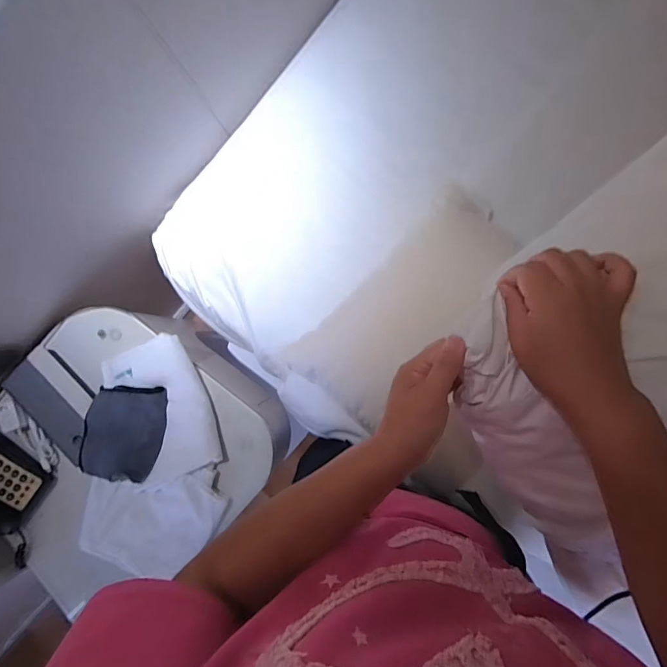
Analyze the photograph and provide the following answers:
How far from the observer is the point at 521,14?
75.7 cm

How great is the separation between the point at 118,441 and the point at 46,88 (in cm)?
55.9

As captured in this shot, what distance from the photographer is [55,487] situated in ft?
2.697

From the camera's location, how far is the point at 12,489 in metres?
0.770

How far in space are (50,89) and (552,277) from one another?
66.9 centimetres

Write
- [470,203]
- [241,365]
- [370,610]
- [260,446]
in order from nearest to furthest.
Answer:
[370,610], [470,203], [260,446], [241,365]

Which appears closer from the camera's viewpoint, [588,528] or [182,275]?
[588,528]

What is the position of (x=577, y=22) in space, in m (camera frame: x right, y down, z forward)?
(0.418, -0.534, 0.735)

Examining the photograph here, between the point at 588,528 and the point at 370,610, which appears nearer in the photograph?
the point at 370,610

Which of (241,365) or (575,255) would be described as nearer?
(575,255)

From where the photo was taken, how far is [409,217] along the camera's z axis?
812 millimetres

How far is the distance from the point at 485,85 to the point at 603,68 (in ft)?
0.628

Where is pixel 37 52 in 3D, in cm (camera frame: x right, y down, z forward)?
(-35.6, -33.8, 50.5)

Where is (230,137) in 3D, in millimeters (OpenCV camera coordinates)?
(-211, -402, 860)

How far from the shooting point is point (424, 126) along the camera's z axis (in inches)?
31.73

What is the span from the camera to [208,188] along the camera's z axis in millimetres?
848

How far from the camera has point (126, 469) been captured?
0.743 m

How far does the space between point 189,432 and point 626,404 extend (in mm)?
699

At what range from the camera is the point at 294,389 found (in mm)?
835

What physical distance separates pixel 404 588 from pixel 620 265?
0.993 feet

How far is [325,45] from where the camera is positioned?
0.782m

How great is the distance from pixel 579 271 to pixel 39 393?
90.8 centimetres

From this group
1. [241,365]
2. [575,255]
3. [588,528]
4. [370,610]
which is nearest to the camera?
[370,610]
